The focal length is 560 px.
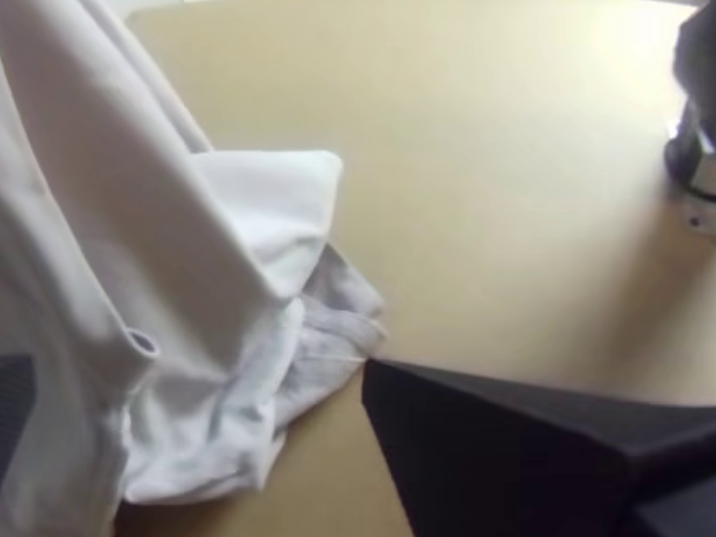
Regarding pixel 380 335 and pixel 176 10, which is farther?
pixel 176 10

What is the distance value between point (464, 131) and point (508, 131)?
3.9cm

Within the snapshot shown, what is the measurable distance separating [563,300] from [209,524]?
279 mm

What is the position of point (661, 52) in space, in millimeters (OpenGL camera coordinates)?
(338, 209, -497)

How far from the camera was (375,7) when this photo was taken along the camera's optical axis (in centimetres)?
59.5

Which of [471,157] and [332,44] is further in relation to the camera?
[332,44]

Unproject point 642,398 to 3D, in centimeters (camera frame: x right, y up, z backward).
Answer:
(19.6, -8.6, -33.4)

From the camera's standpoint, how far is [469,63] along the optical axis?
1.707 ft

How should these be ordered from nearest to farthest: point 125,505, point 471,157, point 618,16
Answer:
1. point 125,505
2. point 471,157
3. point 618,16

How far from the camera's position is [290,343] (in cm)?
33.7

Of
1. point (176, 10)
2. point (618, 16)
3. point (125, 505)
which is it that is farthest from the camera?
point (176, 10)

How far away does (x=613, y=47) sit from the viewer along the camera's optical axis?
508mm

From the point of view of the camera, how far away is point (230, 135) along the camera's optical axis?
1.674 ft

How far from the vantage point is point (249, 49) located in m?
0.58

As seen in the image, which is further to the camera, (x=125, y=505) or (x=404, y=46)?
(x=404, y=46)

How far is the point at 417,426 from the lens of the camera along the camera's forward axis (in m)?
0.10

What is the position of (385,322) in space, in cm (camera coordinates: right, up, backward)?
(2.0, -3.7, -38.9)

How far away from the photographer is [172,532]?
1.043 ft

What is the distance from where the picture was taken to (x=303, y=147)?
1.600 feet

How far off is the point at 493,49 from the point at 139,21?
475 millimetres

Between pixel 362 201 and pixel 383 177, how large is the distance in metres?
0.03

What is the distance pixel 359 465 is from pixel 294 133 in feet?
0.98

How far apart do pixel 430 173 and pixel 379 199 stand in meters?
0.05
